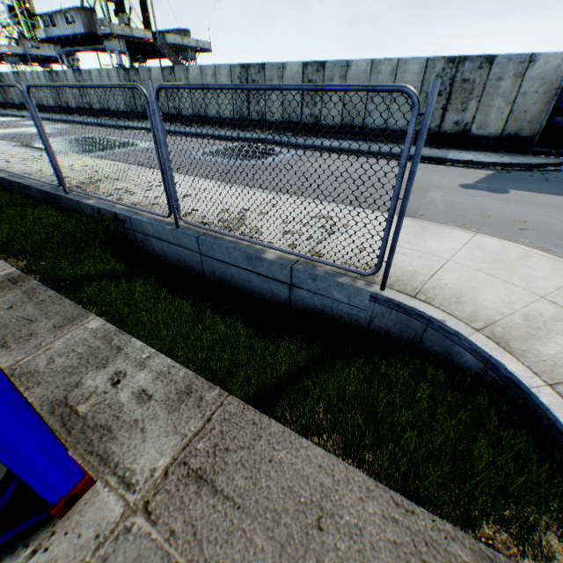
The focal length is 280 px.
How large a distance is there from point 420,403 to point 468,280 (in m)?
2.19

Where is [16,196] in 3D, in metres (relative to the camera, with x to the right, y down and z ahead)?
(-6.38, -2.04, 6.77)

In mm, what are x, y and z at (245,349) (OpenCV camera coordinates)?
(-457, 875, 3613)

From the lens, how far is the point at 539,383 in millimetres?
2492

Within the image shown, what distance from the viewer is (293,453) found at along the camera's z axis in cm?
199

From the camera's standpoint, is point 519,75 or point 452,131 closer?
point 519,75

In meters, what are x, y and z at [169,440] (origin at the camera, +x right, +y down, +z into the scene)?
(-0.82, 1.16, 2.05)

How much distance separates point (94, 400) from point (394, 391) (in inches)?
104

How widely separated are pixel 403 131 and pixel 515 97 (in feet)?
14.2

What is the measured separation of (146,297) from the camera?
452cm

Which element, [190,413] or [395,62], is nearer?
[190,413]

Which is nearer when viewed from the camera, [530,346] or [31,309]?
[530,346]

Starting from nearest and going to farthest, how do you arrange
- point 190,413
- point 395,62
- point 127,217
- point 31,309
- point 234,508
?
point 234,508
point 190,413
point 31,309
point 127,217
point 395,62

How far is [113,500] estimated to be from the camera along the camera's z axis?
1.75m

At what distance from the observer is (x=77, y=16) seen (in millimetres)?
25453

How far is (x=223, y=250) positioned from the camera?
470 centimetres

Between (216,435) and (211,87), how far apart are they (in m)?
3.84

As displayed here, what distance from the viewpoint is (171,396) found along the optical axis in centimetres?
235

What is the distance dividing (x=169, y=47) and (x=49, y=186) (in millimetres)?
33874

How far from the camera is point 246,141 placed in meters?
15.3

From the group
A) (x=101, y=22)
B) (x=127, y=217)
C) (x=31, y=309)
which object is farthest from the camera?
(x=101, y=22)

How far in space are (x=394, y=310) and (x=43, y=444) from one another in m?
3.42

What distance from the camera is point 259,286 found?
4676mm
